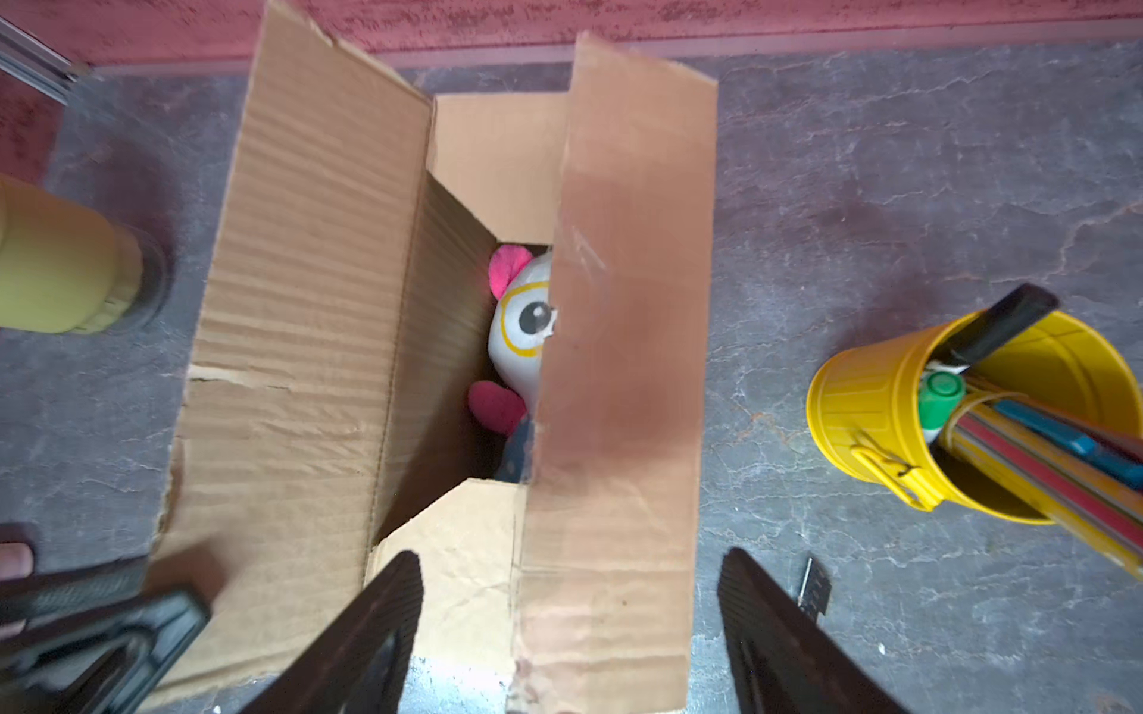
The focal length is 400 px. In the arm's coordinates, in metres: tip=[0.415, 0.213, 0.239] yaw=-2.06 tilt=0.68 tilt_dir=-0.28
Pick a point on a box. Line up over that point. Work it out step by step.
Box: at (296, 310)
Spot straight below the gripper: (581, 531)
Error right in the picture ≈ -0.105 m
Error up in the picture ≈ 0.073 m
Picture right, in the arm's axes = (cos(yaw), sin(yaw)) = (cos(-2.06), sin(-2.06)) = (-0.470, -0.883)
Picture up, in the arm's axes = (-sin(yaw), cos(yaw)) = (0.883, -0.470)
Move = error right × picture right + error up × picture up = -0.105 × (-0.470, -0.883) + 0.073 × (0.883, -0.470) = (0.114, 0.058) m
Target = tip + move = (0.415, 0.213) + (0.114, 0.058) = (0.529, 0.271) m
Length of the move = √(0.114² + 0.058²) = 0.128 m
Lined up before the move (within 0.02 m)? 0.128 ≥ 0.02, so no
